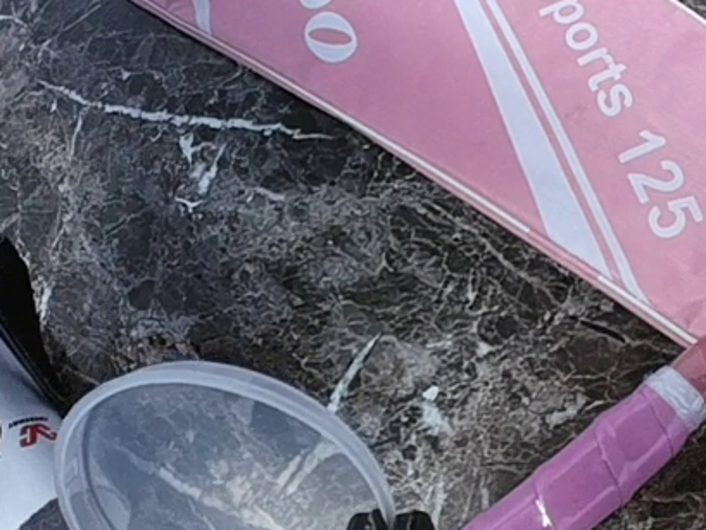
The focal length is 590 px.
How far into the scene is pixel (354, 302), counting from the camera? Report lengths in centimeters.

The camera is 23.4 centimeters from pixel (354, 302).

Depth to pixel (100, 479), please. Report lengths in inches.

The depth is 4.3 inches.

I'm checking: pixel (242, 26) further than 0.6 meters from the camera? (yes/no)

no

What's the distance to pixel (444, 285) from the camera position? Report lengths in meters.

Around 0.221 meters.

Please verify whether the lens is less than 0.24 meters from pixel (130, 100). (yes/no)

no

